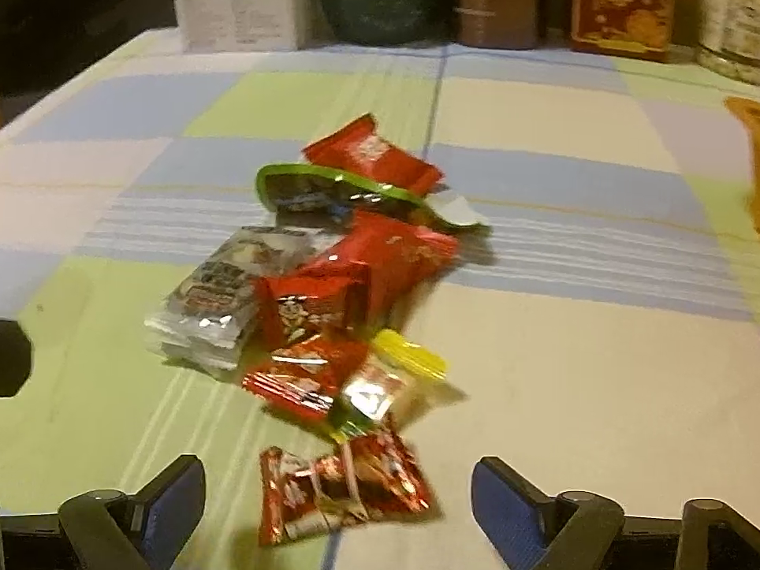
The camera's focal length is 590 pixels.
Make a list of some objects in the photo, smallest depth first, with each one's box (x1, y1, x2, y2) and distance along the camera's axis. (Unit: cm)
1. red candy wrapper: [259, 427, 433, 546]; 17.5 cm
2. red candy wrapper: [242, 334, 368, 426]; 20.3 cm
3. clear plastic snack packet: [330, 329, 447, 437]; 20.6 cm
4. clear plastic snack packet: [145, 226, 315, 377]; 22.2 cm
5. red candy wrapper: [257, 274, 361, 349]; 22.3 cm
6. red candy wrapper: [296, 210, 459, 322]; 23.4 cm
7. green snack packet: [256, 163, 489, 231]; 28.7 cm
8. red candy wrapper: [303, 114, 443, 196]; 31.6 cm

